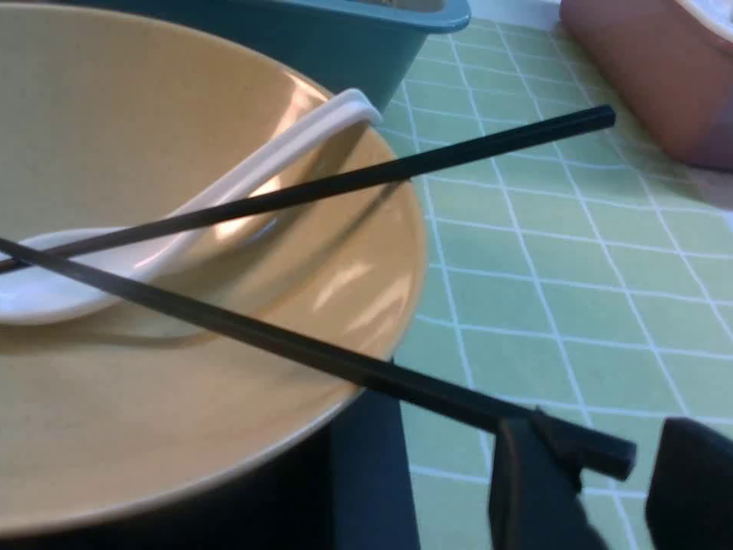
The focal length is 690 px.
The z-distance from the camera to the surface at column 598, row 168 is 0.400 m.
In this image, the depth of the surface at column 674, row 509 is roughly 0.112 m.
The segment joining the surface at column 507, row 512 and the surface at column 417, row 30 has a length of 0.285 m.
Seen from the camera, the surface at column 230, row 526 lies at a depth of 0.197 m.
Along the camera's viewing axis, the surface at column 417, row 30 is 0.332 m out.
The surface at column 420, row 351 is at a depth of 0.278 m.
